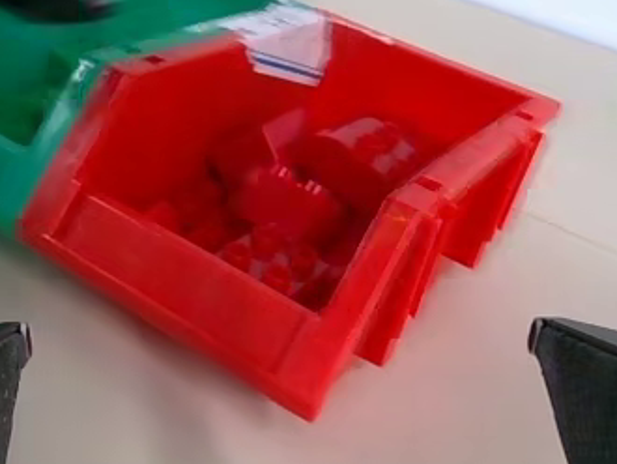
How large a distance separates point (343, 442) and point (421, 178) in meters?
0.085

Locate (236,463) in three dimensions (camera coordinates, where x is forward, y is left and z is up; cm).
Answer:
(21.1, 2.1, -6.7)

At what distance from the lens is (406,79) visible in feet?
1.107

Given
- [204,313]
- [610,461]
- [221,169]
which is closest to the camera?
[610,461]

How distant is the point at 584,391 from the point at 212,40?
23.8 centimetres

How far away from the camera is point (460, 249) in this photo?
0.303m

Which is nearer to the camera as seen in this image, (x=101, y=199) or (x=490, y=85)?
(x=101, y=199)

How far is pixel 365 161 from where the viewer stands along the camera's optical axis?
11.80 inches

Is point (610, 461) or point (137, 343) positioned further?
point (137, 343)

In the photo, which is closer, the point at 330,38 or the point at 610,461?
the point at 610,461

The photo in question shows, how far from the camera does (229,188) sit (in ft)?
0.998

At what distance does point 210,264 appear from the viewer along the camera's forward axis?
9.08 inches

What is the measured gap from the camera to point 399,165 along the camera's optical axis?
0.308 m

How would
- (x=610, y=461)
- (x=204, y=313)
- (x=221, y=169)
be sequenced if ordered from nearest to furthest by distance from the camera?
1. (x=610, y=461)
2. (x=204, y=313)
3. (x=221, y=169)

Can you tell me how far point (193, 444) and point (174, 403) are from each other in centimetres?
1.8

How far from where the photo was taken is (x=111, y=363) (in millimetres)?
236

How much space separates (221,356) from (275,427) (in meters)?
0.028

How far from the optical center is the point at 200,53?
28.5 cm

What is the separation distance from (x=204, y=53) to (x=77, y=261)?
9.7 cm

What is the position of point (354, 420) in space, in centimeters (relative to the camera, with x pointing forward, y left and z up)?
(23.3, -1.4, -5.9)

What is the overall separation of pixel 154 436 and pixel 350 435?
0.060 meters

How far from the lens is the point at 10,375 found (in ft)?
0.296

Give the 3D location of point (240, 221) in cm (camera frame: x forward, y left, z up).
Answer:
(29.3, 2.7, 0.4)
